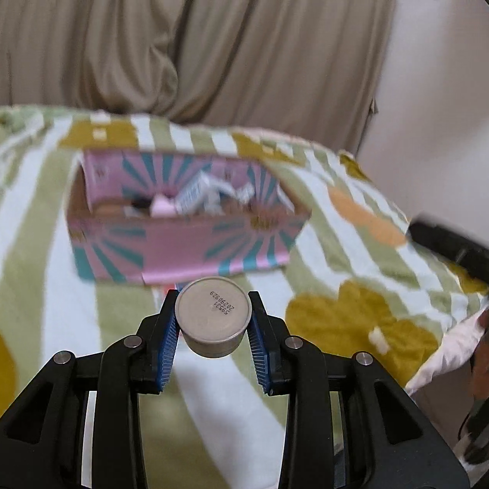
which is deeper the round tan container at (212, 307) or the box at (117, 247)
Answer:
The box
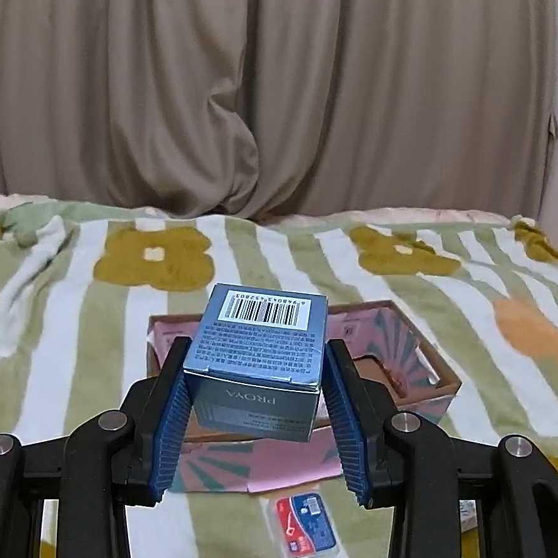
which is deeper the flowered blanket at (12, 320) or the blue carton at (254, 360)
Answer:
The flowered blanket
